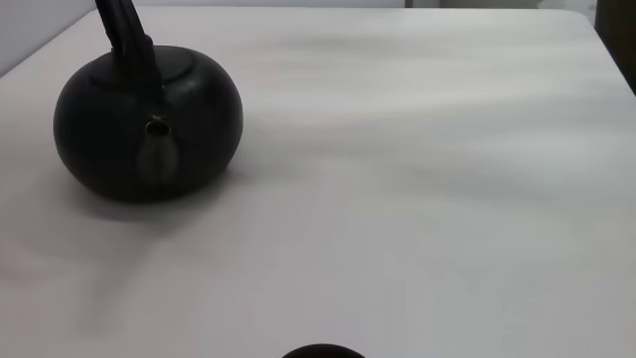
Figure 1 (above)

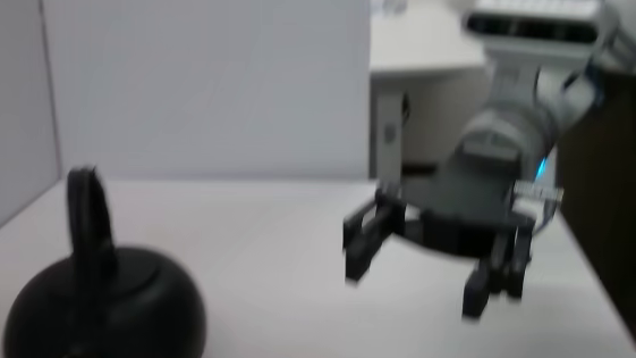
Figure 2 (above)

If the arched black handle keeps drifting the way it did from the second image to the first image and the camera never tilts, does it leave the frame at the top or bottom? top
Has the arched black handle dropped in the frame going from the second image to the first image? no
